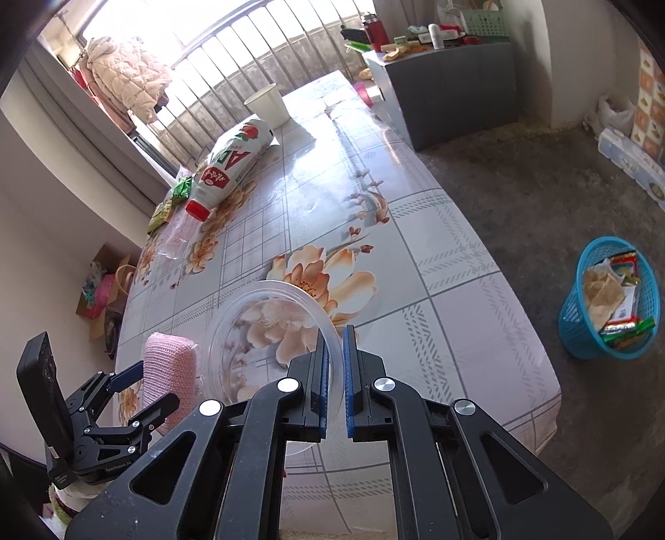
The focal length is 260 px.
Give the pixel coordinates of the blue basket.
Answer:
(582, 332)

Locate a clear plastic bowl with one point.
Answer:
[272,345]

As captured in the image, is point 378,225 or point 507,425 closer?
point 507,425

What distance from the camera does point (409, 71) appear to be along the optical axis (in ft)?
2.090

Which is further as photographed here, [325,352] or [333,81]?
[333,81]

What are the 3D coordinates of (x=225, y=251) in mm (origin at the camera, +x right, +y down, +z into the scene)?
(-143, -28, 298)

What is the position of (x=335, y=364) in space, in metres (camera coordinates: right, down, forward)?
(-0.002, 0.039, 0.105)

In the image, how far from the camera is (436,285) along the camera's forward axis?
0.540ft

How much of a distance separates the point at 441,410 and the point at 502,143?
3.579 ft

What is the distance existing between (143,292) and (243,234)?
0.274m

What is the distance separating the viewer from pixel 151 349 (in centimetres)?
19.8

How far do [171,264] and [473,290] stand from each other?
1.397 feet

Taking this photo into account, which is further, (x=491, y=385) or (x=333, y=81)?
(x=333, y=81)

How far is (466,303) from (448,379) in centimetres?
5.0

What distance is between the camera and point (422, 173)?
0.226 metres

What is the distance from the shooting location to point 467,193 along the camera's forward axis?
29.10 inches

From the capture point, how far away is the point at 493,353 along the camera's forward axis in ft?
0.419

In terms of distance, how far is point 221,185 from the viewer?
344 millimetres

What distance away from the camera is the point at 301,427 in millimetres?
65
